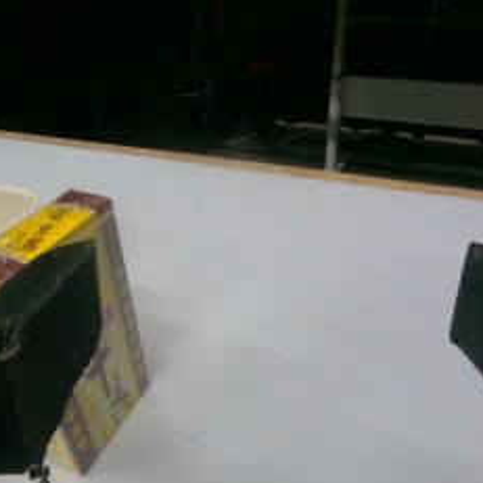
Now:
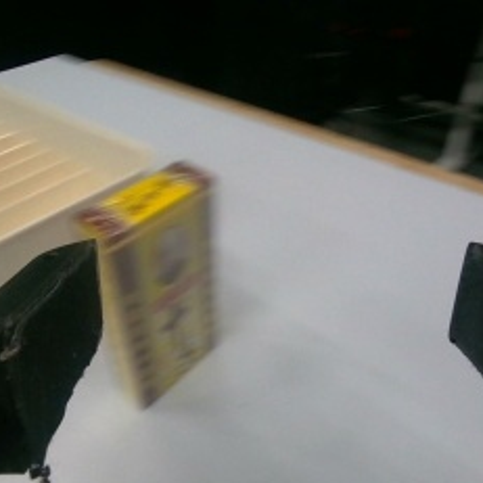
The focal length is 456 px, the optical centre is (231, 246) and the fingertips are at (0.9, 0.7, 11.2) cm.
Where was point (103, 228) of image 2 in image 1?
out of view
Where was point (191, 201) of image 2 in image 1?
[90, 228]
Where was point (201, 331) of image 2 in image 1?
[131, 370]
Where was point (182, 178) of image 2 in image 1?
[75, 206]
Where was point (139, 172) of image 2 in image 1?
[23, 218]
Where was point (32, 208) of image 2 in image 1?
out of view
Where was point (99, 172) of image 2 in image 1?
out of view
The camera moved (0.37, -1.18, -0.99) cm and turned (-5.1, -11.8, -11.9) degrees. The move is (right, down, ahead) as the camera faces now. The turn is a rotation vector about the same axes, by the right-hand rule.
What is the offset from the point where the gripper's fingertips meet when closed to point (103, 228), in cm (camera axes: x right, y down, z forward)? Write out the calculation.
Match in image 1: out of view, so can't triangulate
Depth ≈ 17.2 cm
Right of the camera = (x - centre x) * depth / focal length = (103 - 231) * 17.2 / 456 = -4.8 cm
Down from the camera = (y - centre y) * depth / focal length = (228 - 246) * 17.2 / 456 = -0.7 cm
Offset = (right, down, depth) - fingertips = (-4.8, -0.7, 17.2) - (0.9, 0.7, 11.2) = (-5.7, -1.4, 6.0) cm
Between the fingers? no
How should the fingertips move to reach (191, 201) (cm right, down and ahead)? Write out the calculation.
Match in image 1: (90, 228)
Lens distortion: small
Corrected for the turn = (90, 228) rotated by (5.1, 11.8, 11.9) degrees = (197, 170)
Shift in y = 170 - 201 = -31 px
Pixels from centre = 170 - 246 = -76 px
Depth = (focal length * move down - pixels from centre * move ahead) / shift = (456 * (-1.18) - (-76) * (-0.99)) / (-31) = (-538.08 - 75.24) / (-31) = -613.32 / (-31) = 19.8 cm
Right of the camera = (x - centre x) * depth / focal length = (191 - 231) * 19.8 / 456 = -1.7 cm
Down from the camera = (y - centre y) * depth / focal length = (201 - 246) * 19.8 / 456 = -2.0 cm
Offset = (right, down, depth) - fingertips = (-1.7, -2.0, 19.8) - (0.9, 0.7, 11.2) = (-2.6, -2.7, 8.6) cm
Between the fingers? no
